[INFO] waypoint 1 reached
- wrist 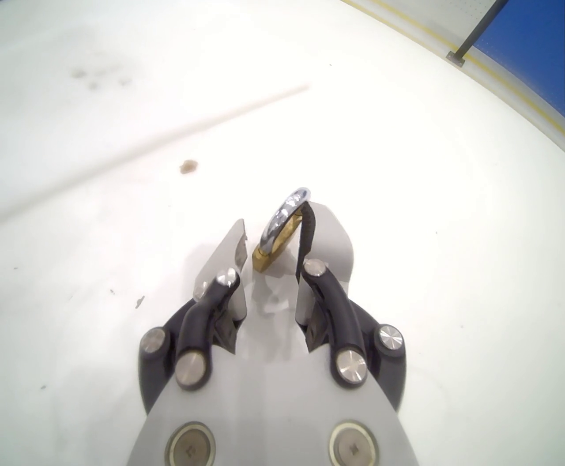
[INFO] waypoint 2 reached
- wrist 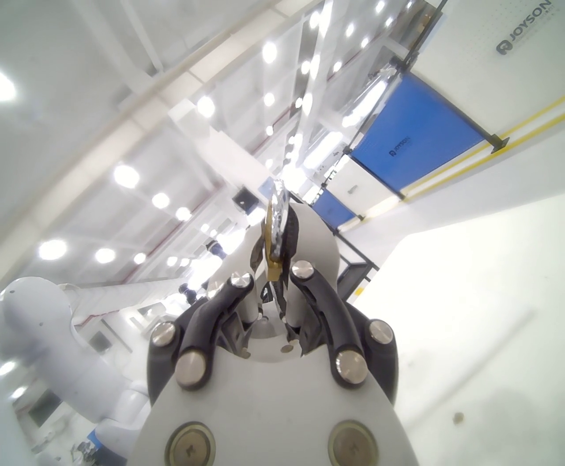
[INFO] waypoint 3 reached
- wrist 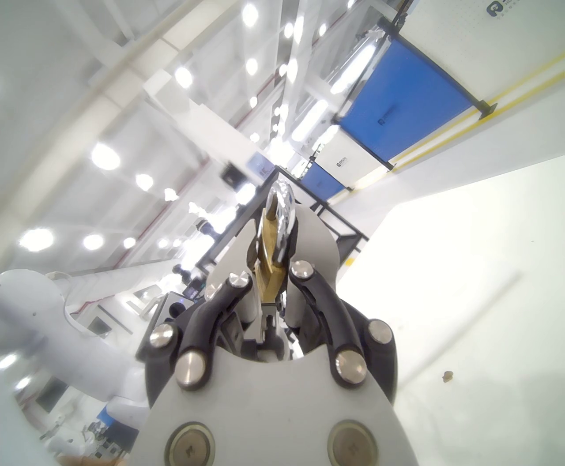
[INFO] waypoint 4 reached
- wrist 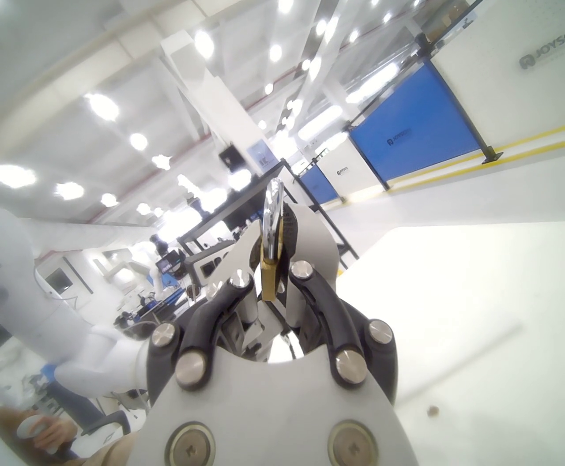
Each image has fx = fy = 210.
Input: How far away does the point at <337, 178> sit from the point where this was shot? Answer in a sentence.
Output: Measured from the camera, the point at <337, 178> is 388.4 cm away.
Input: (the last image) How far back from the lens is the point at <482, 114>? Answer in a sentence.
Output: The point at <482, 114> sits 165.0 cm from the camera.
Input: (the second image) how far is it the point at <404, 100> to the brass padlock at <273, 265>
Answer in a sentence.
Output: Measured point to point, the point at <404, 100> and the brass padlock at <273, 265> are 260.8 cm apart.
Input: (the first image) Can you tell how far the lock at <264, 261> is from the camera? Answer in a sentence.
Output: The lock at <264, 261> has a depth from the camera of 13.3 cm.
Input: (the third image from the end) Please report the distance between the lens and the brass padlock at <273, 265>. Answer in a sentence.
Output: The camera depth at the brass padlock at <273, 265> is 15.2 cm.
